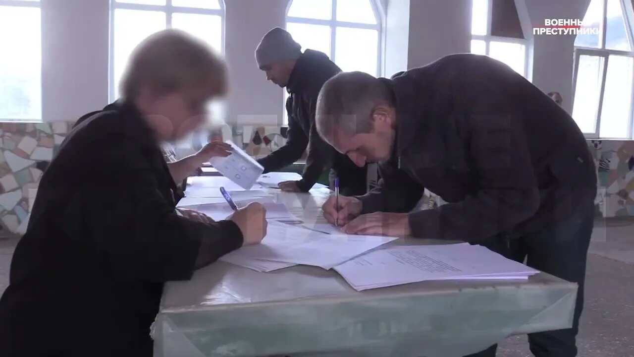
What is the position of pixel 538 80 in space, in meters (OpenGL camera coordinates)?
(2.41, 1.07, -5.50)

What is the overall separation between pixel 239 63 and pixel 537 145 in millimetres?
3541

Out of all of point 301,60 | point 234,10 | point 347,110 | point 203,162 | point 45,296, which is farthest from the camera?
point 234,10

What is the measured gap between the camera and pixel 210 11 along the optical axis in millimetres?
4570

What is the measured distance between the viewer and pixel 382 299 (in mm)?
681

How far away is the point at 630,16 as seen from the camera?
6078 millimetres

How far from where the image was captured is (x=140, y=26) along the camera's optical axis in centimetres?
442

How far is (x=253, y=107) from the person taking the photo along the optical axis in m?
4.54

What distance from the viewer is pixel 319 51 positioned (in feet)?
8.34

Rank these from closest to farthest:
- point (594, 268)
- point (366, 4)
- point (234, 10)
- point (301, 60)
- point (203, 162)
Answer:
1. point (203, 162)
2. point (301, 60)
3. point (594, 268)
4. point (234, 10)
5. point (366, 4)

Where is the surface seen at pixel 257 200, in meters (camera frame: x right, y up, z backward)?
(-0.19, -0.07, -1.65)

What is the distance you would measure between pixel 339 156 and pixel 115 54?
2.91m

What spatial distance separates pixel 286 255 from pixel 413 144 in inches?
18.9

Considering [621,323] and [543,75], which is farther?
[543,75]

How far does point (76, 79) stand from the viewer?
4.13 meters

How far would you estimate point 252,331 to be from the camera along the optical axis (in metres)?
0.64

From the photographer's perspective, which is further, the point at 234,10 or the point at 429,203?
the point at 234,10

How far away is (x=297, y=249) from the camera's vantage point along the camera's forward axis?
0.96 metres

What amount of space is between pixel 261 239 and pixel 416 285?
0.38 meters

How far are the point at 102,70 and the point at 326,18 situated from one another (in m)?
2.17

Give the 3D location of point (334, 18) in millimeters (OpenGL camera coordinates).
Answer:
(176, 1597, -5062)

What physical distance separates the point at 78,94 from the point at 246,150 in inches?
56.5

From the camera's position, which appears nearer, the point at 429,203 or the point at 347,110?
the point at 347,110
